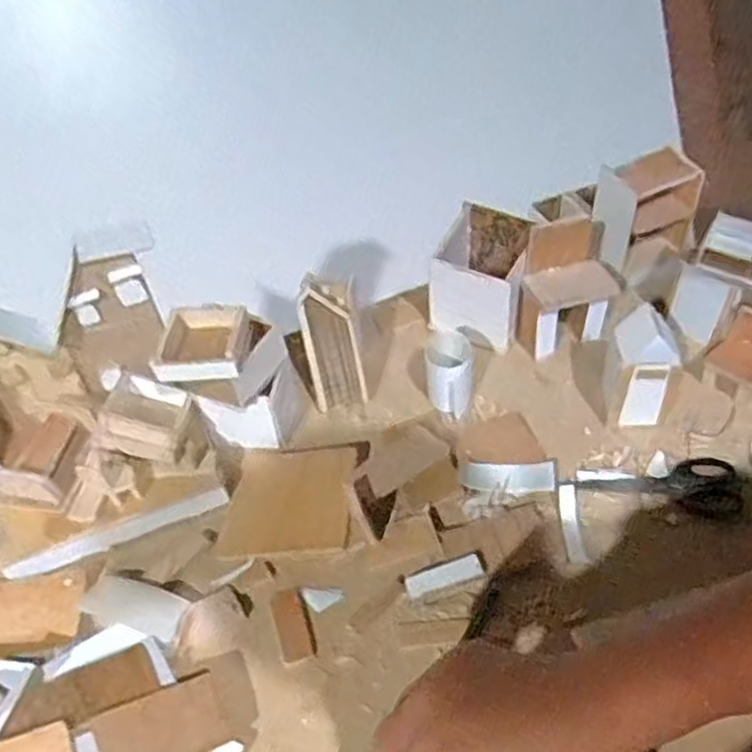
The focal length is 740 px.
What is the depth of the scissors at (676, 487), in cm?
59.7
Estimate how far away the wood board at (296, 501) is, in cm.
59.2
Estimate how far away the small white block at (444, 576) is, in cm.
55.1
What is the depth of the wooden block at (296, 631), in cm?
53.3
